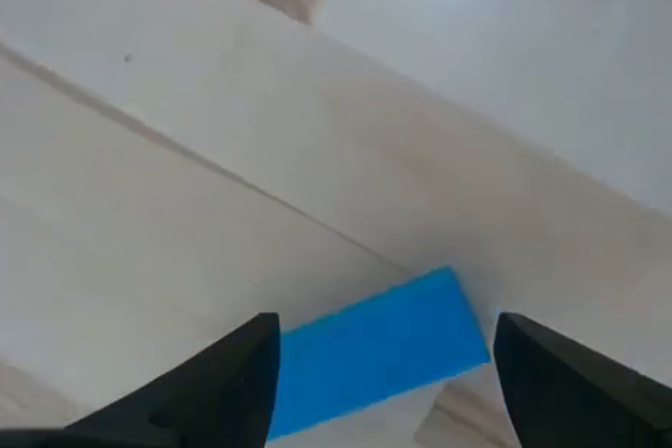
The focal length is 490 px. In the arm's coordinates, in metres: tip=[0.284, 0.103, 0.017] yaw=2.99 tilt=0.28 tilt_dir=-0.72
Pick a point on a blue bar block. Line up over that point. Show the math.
Blue bar block: pixel (369, 353)
Where the gripper would land: (402, 309)
Error right in the image: about -0.008 m
Error up in the image: about -0.012 m
Image right, in the arm's axes = (cos(yaw), sin(yaw)) = (cos(2.99), sin(2.99)) = (-0.989, 0.151)
Image up, in the arm's axes = (-sin(yaw), cos(yaw)) = (-0.151, -0.989)
Move = error right * image right + error up * image up = -0.008 * (-0.989, 0.151) + (-0.012) * (-0.151, -0.989) = (0.010, 0.011) m
New position = tip + move = (0.284, 0.103) + (0.010, 0.011) = (0.294, 0.114) m
Distance to move = sqrt(0.010^2 + 0.011^2) = 0.015 m
Lined up before moving (within 0.02 m)? 0.015 < 0.02, so yes
